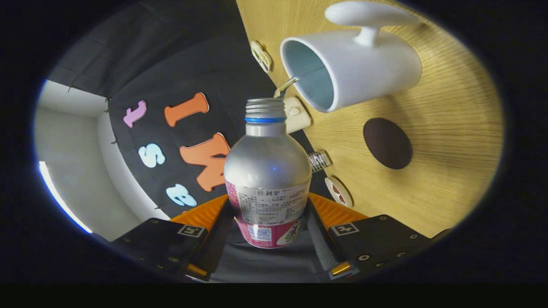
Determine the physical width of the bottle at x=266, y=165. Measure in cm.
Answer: About 6.0cm.
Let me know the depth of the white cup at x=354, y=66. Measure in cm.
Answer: About 7.1cm.
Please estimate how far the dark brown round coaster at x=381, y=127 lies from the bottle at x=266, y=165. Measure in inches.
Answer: About 6.4in.
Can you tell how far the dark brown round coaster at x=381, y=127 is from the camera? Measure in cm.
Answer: About 16.1cm.
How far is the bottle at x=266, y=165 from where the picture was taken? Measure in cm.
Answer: About 9.6cm.
